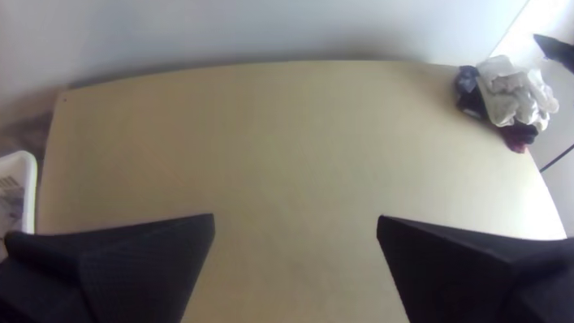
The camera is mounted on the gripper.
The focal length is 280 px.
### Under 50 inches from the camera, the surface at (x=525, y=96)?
yes

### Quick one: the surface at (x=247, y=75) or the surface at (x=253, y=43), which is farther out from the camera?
surface at (x=253, y=43)

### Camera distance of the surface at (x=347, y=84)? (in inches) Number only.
23

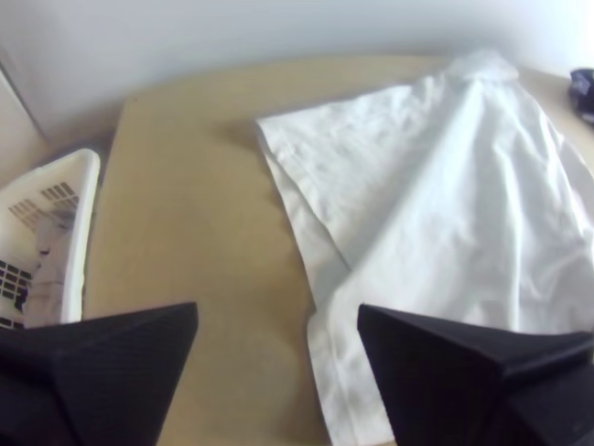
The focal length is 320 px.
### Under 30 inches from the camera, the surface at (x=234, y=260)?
yes

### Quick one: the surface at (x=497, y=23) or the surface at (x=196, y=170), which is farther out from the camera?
surface at (x=497, y=23)

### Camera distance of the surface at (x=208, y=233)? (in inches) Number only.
14

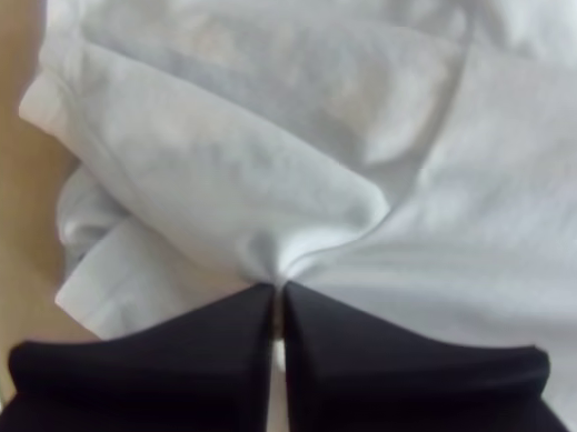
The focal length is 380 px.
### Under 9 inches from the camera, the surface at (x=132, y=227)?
yes

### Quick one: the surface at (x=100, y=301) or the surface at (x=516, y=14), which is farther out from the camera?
surface at (x=100, y=301)

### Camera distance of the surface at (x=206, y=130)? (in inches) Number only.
6

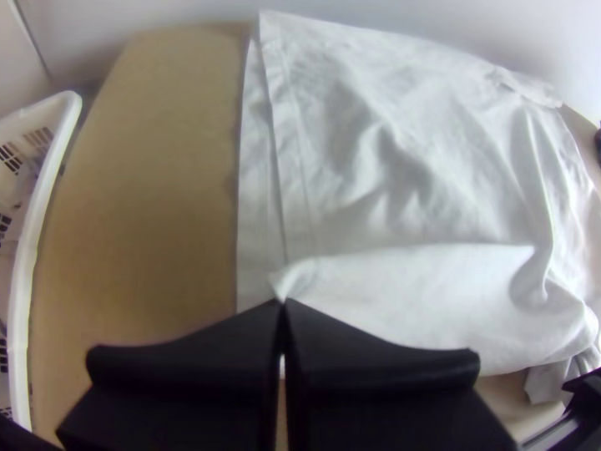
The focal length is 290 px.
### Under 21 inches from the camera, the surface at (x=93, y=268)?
yes

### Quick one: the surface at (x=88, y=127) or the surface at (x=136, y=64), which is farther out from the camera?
surface at (x=136, y=64)

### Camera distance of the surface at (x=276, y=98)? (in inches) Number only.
12

